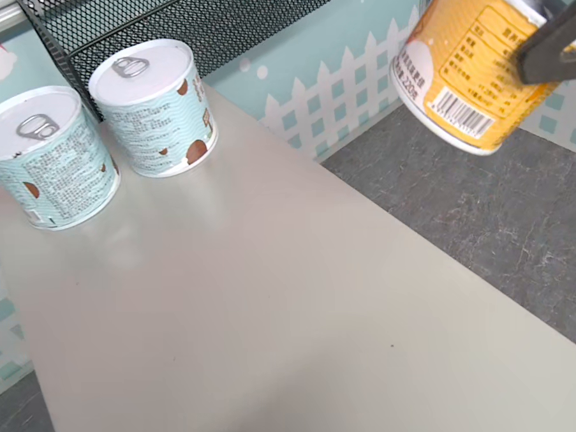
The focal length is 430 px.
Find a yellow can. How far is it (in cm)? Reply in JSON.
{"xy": [461, 89], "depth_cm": 19.8}
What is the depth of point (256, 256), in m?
0.260
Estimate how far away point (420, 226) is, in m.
0.699
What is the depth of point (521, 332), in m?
0.202
